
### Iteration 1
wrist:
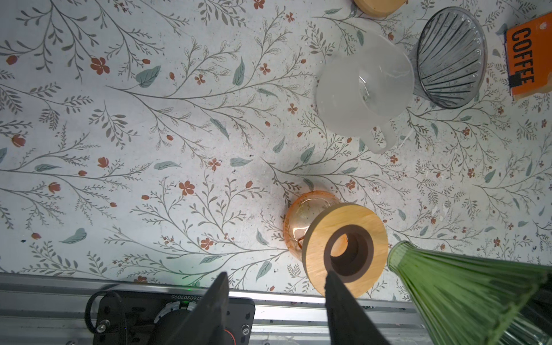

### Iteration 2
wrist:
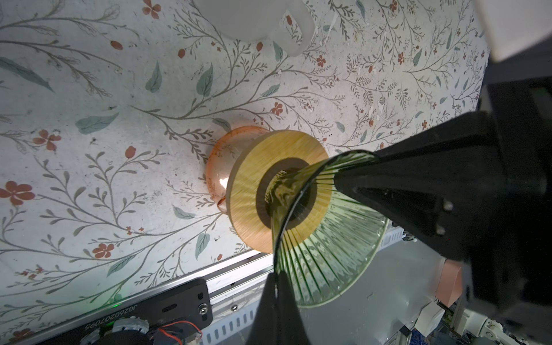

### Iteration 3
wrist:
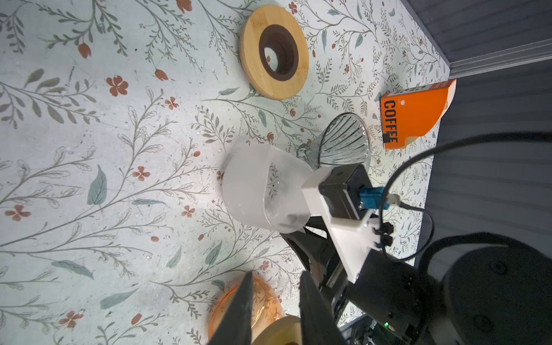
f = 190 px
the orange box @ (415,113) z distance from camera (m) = 0.39
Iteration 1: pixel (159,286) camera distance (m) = 0.26
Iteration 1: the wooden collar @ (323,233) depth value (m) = 0.20
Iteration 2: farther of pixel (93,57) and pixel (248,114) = pixel (248,114)
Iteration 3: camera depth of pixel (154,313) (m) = 0.22
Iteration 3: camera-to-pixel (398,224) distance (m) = 0.56
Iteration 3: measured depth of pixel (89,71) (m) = 0.17
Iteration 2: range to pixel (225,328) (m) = 0.29
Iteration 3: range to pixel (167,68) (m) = 0.20
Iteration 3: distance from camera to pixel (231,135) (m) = 0.25
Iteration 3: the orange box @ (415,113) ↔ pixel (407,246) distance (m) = 0.43
